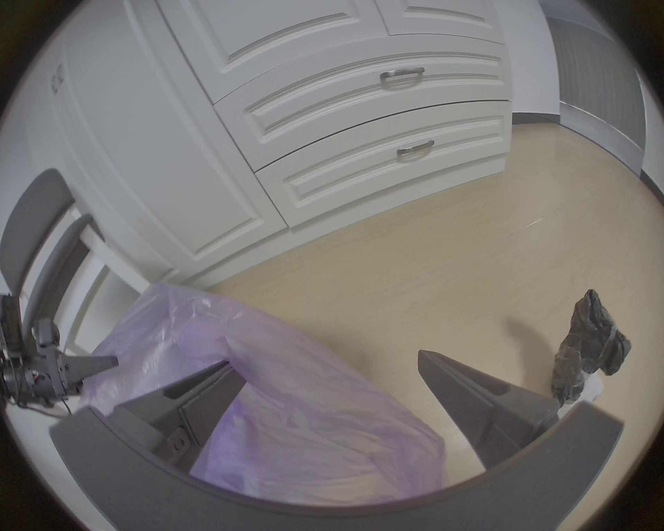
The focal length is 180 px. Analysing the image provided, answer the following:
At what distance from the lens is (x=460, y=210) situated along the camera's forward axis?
0.425 metres

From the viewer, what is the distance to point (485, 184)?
1.482 feet

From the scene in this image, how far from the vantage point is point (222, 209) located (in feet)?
1.402

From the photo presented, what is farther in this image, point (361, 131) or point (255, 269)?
point (255, 269)

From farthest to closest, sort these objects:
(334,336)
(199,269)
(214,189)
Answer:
(199,269), (214,189), (334,336)

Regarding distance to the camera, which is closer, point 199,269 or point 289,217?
point 289,217

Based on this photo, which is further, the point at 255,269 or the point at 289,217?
the point at 255,269

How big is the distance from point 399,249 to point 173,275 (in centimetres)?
78.6

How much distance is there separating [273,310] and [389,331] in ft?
0.957

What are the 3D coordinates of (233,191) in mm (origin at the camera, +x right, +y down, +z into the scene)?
(-247, -191, 401)

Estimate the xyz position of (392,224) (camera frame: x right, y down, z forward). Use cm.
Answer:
(17.2, -11.8, 48.7)

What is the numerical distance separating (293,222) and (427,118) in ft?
1.486

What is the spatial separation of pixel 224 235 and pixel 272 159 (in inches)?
10.63

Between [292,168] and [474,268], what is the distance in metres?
0.464

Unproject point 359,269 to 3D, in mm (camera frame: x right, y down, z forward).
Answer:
(69, 9, 428)

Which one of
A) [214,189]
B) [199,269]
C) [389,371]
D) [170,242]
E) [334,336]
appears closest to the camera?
[389,371]

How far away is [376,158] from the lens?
40.0 cm

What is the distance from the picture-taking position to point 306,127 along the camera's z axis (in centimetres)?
33.0

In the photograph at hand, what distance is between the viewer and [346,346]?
1.050 feet

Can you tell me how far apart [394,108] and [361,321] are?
47.6cm

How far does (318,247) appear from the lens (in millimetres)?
538

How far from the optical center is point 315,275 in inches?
18.44

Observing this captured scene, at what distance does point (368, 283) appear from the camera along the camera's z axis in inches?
15.51
